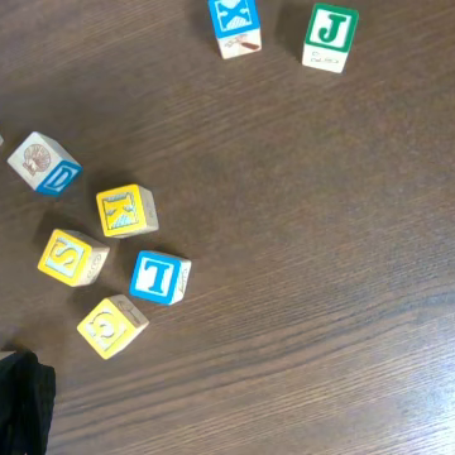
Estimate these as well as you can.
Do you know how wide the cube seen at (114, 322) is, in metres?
0.038

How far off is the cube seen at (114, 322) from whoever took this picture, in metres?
0.273

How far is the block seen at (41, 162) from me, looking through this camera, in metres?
0.285

